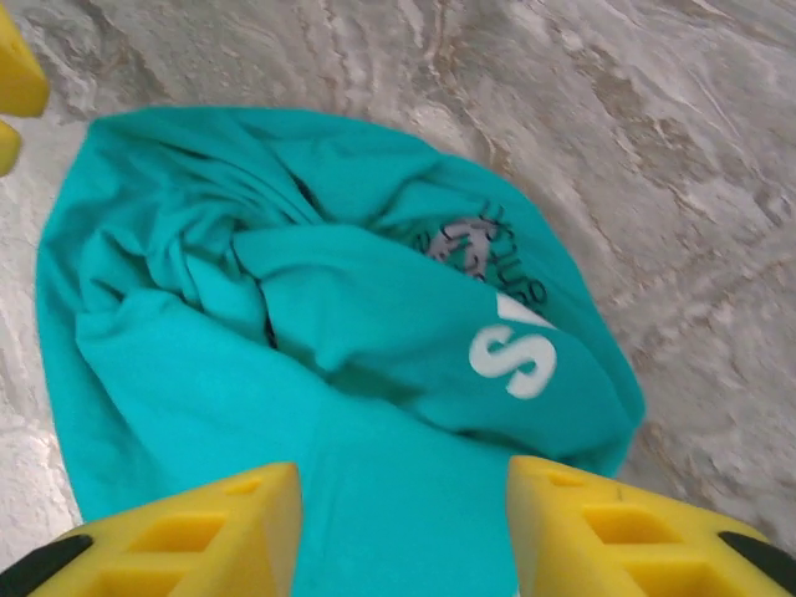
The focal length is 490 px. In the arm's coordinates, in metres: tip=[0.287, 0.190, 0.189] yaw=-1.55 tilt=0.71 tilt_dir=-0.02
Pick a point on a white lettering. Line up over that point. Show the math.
White lettering: at (511, 355)
Where the gripper would land: (397, 458)
Gap right in the image: about 0.047 m
Gap up in the image: about 0.039 m
Image right, in the arm's axes = (cos(yaw), sin(yaw)) = (cos(-1.55), sin(-1.55)) = (0.021, -1.000)
Image up, in the arm's axes = (-sin(yaw), cos(yaw)) = (1.000, 0.021)
Move = gap right * image right + gap up * image up = 0.047 * (0.021, -1.000) + 0.039 * (1.000, 0.021) = (0.040, -0.046) m
Target = tip + move = (0.287, 0.190) + (0.040, -0.046) = (0.327, 0.144) m
Length of the move = sqrt(0.040^2 + (-0.046)^2) = 0.061 m
Lined up before moving (within 0.02 m)? 0.061 >= 0.02, so no
